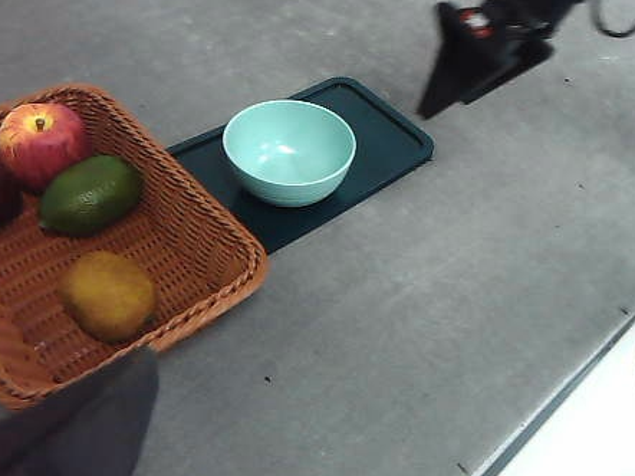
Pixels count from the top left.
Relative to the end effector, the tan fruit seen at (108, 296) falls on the left.
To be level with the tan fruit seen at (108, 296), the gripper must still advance 30.8 cm.
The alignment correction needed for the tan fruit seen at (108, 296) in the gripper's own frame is 20.9 cm to the left and 15.4 cm down.
